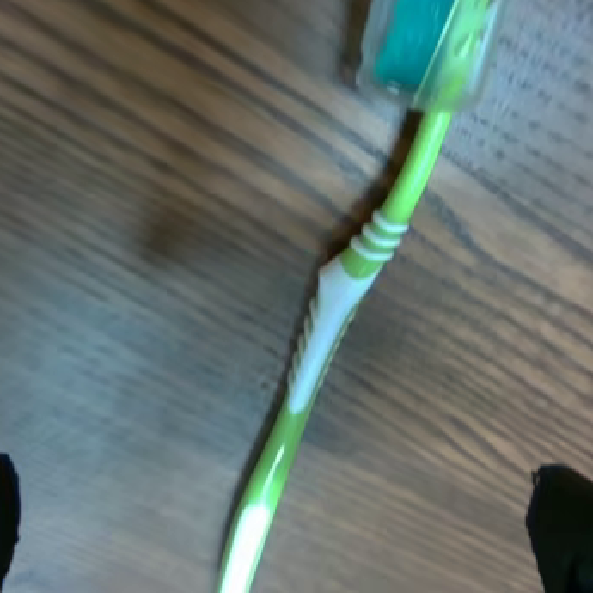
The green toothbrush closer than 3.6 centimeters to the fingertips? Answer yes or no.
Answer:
No.
